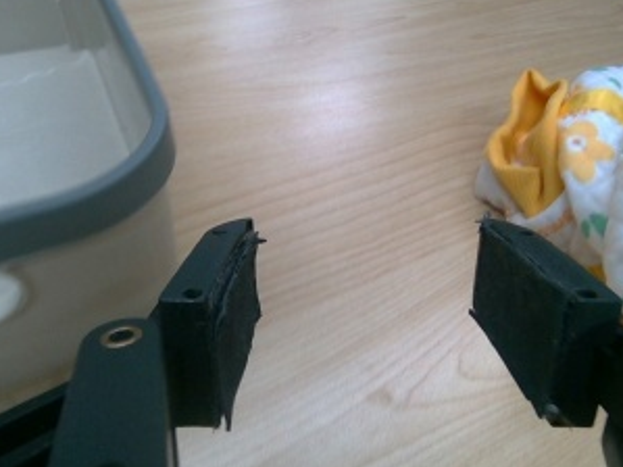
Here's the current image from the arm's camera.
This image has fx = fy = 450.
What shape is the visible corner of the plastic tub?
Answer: The visible corner of the tub is rounded.
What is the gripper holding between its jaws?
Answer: Nothing, the jaws are empty.
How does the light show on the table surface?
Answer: Light reflects off the table as a soft, bright patch near the top of the photo.
i need the depth for pixel (349, 69)
Use a full sentence.
Answer: The depth of pixel (349, 69) is 338 millimeters.
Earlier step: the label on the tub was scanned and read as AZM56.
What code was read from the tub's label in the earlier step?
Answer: The code read from the tub's label was AZM56.
